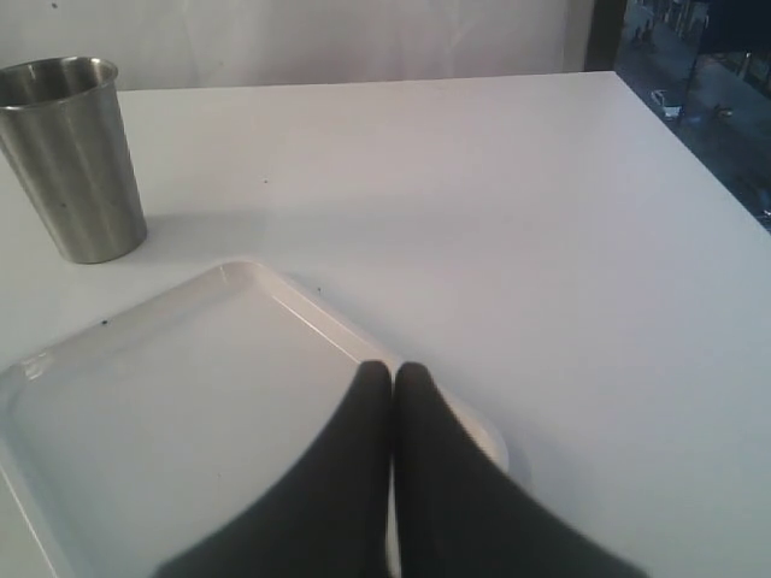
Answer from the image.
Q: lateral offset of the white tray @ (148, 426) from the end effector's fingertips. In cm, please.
12.2 cm left, roughly.

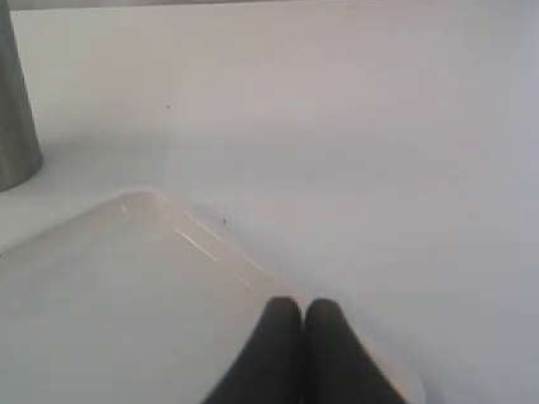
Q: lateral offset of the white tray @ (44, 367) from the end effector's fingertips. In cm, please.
12.2 cm left, roughly.

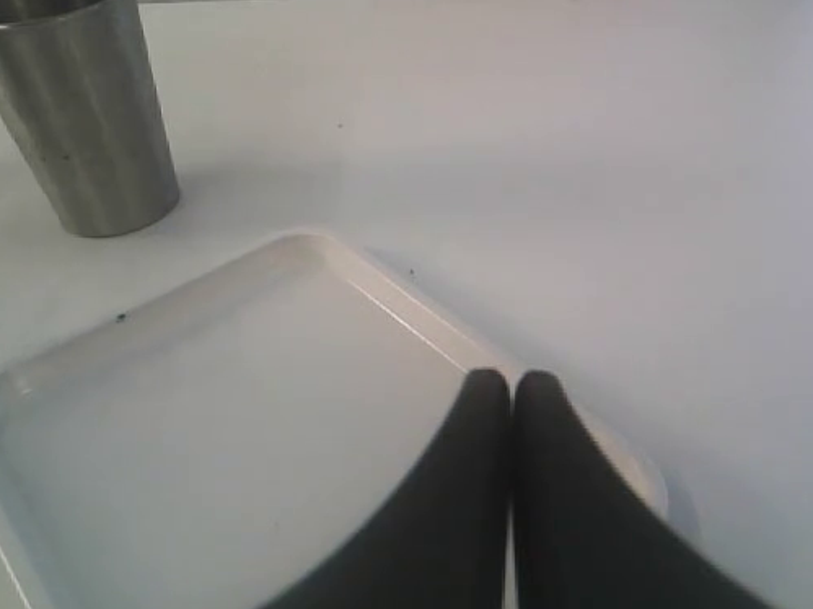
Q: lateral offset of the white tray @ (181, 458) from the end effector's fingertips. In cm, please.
12.2 cm left, roughly.

